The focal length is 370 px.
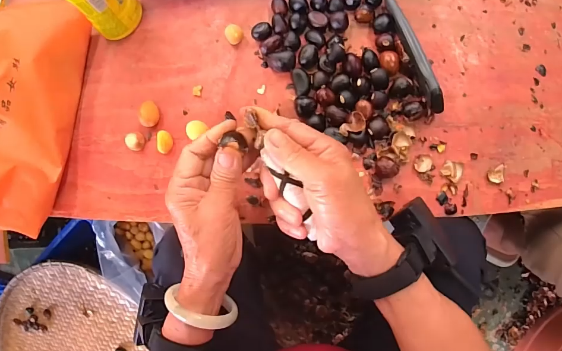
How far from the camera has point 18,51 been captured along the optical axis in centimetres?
36.0

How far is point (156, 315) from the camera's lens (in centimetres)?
32.0

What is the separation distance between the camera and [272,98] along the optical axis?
1.279ft

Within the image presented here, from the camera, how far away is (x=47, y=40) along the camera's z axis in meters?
0.370

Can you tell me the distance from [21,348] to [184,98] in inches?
29.89

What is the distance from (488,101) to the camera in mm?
362

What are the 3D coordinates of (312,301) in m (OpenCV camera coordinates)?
(0.066, 0.261, 0.726)

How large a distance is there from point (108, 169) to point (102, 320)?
1.412 ft

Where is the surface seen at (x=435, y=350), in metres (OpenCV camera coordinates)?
(0.140, 0.160, 0.284)

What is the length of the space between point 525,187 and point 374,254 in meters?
0.218

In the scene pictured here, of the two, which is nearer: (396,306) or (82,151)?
(396,306)

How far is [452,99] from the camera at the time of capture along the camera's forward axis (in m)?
0.366

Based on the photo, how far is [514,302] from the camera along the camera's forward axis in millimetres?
683

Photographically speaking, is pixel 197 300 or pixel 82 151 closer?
pixel 197 300

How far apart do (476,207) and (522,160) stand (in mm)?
81

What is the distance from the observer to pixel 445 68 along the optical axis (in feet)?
1.219

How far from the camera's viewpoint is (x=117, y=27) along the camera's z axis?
398mm

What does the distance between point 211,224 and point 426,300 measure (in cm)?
19.2

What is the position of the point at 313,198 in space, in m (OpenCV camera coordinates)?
(0.024, 0.017, 0.272)

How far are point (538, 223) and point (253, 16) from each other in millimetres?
489
